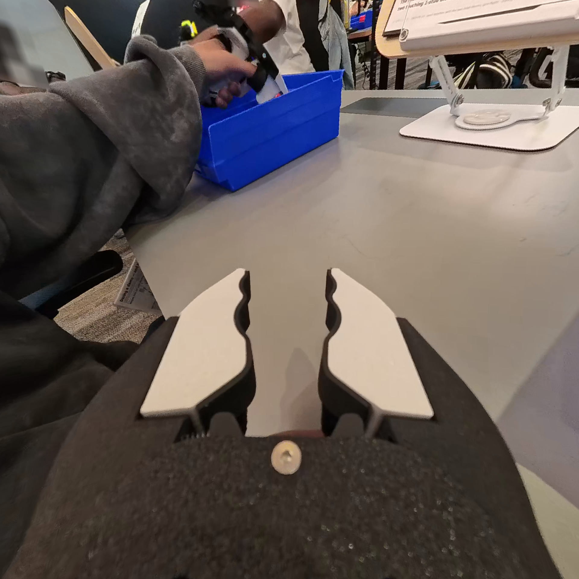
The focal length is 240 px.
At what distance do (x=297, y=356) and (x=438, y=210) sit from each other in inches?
9.30

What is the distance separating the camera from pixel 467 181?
1.007 ft

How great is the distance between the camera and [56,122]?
28.6cm

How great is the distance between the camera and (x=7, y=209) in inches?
10.54

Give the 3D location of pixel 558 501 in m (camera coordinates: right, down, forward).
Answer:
(0.128, 0.101, 0.115)

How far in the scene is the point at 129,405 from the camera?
0.204ft

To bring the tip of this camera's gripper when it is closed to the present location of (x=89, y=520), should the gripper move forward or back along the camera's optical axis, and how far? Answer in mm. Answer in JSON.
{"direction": "back", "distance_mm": 102}

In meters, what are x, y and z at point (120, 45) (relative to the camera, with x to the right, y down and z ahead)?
(-1.906, -2.748, 2.735)

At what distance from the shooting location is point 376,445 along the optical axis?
51mm

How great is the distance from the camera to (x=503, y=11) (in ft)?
0.881

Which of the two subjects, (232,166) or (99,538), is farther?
(232,166)

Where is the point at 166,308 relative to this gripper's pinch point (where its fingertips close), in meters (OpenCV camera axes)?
(-0.132, 0.030, 0.119)

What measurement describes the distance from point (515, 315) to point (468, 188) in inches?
7.49

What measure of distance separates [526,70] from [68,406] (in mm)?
2972

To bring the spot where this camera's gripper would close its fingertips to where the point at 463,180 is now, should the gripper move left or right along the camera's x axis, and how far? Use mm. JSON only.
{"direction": "right", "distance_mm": 222}

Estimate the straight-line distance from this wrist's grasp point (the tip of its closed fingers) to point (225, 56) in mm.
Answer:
448

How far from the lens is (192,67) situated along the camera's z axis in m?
0.355

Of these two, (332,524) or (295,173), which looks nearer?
(332,524)

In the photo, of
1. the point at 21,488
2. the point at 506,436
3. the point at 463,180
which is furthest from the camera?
the point at 463,180

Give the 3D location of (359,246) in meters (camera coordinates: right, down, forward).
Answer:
(0.077, -0.047, 0.266)

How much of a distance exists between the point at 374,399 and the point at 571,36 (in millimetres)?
415

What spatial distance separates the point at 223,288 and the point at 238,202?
328 mm

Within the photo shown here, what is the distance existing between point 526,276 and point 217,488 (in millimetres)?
264

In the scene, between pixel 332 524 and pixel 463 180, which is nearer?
pixel 332 524

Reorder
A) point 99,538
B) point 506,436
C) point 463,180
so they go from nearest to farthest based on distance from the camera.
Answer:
point 99,538, point 506,436, point 463,180

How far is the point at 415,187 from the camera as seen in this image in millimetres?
322

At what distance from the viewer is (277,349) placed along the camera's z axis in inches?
7.94
